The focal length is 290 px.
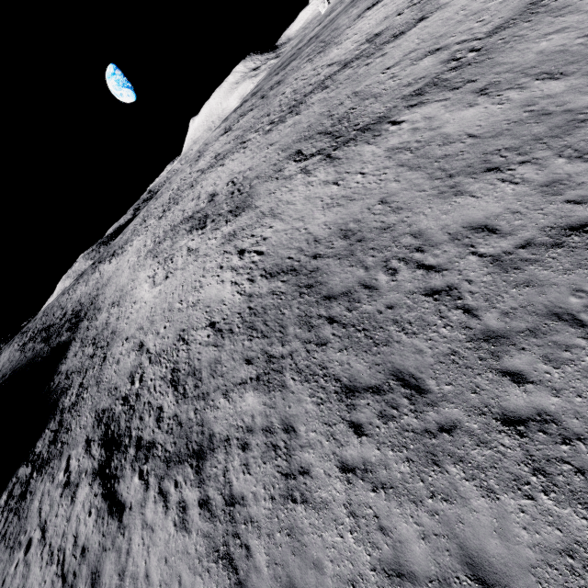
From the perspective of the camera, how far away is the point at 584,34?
12383mm

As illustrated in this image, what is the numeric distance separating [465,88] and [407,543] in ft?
63.6

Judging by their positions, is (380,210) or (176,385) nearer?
(380,210)

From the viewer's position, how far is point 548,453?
5902mm

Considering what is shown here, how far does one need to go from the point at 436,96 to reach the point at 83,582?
27169 millimetres

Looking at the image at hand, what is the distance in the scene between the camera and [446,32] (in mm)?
20125

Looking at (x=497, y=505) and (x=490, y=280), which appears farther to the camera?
(x=490, y=280)

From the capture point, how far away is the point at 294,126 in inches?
1158

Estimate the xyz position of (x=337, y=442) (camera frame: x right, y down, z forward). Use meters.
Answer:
(1.25, 4.25, 8.42)

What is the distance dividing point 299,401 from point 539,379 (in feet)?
21.6

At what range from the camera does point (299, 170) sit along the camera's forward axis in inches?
863

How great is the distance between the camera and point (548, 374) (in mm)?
6645

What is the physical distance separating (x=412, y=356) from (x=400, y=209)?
22.9ft

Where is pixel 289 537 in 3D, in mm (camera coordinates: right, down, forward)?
(-108, 6357, 7691)

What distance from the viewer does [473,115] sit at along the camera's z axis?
13.6 meters

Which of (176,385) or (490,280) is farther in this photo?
(176,385)

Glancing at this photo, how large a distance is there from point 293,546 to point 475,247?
399 inches

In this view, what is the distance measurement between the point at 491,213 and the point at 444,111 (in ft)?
27.7

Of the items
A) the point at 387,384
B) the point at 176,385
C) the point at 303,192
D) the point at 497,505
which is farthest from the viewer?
the point at 303,192

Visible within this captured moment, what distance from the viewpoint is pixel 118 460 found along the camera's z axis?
1410 centimetres

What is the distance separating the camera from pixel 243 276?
17.5 meters

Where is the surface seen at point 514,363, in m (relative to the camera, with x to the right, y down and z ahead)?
(5.35, 1.68, 7.12)

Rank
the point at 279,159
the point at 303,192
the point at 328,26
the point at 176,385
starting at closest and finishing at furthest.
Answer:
the point at 176,385, the point at 303,192, the point at 279,159, the point at 328,26
